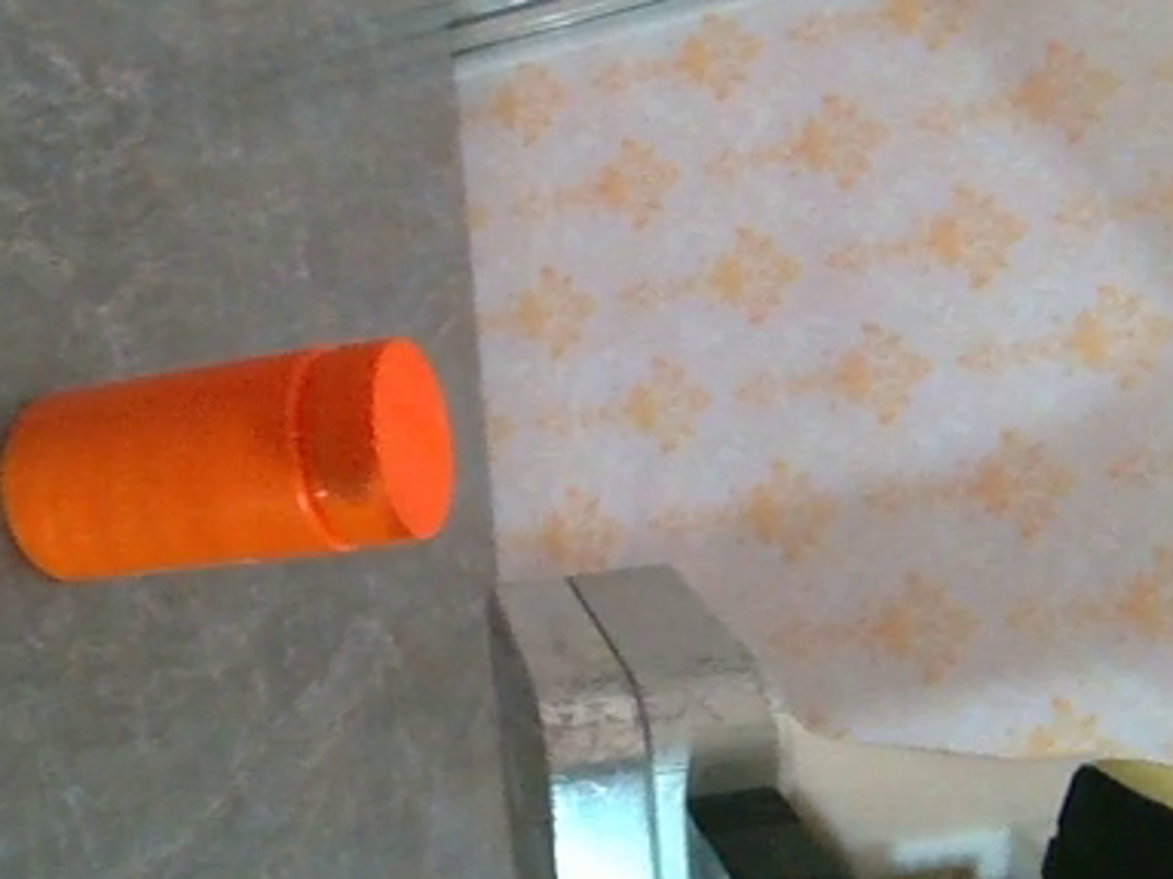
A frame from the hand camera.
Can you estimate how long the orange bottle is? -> 4.7 inches
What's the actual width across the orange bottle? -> 1.9 inches
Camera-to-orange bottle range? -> 11.5 inches
